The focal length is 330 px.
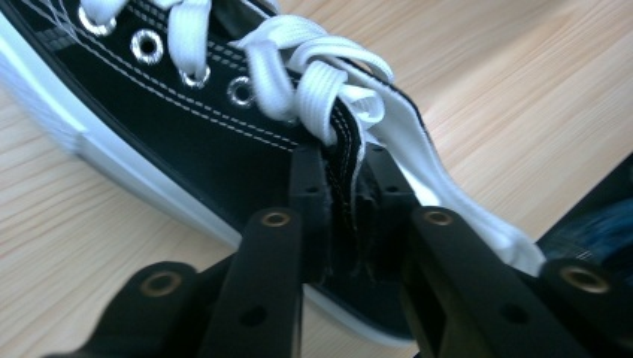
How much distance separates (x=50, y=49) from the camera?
9.1 cm

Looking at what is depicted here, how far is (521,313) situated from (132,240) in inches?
6.27

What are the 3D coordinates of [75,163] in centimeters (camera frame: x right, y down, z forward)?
(-11.1, -0.7, 14.7)

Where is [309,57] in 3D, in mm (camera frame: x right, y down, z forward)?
(-2, -41, 110)

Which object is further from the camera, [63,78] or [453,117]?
[453,117]

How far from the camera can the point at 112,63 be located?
0.10 metres

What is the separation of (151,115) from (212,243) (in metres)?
0.08

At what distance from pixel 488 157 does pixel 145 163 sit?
0.21 meters

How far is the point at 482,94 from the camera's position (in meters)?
0.22

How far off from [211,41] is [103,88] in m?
0.04

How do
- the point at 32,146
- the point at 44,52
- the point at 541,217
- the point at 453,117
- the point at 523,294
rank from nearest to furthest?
the point at 523,294 < the point at 44,52 < the point at 32,146 < the point at 453,117 < the point at 541,217

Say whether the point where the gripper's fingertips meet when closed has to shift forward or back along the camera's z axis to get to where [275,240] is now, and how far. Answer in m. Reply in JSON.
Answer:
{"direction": "back", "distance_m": 0.038}

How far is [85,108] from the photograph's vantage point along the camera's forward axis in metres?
0.09

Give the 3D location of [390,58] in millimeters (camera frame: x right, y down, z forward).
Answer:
(45, -73, 196)

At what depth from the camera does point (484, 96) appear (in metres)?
0.22

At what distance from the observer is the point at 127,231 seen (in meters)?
0.15

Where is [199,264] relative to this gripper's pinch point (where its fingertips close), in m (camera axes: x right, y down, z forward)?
(-0.064, 0.048, 0.055)

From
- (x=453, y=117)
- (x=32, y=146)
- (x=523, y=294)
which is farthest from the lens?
(x=453, y=117)

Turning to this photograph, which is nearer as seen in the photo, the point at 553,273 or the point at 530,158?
the point at 553,273

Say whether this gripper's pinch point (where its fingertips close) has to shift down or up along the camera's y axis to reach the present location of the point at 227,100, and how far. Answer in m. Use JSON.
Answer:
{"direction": "up", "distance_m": 0.021}

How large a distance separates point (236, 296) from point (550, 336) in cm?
4.9

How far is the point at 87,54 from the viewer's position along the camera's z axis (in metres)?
0.09

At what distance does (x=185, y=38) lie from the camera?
9.8 cm

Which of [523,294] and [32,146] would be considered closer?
[523,294]

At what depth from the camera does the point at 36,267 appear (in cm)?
14.3

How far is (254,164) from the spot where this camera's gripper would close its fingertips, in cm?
2.7

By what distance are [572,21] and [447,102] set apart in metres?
0.13
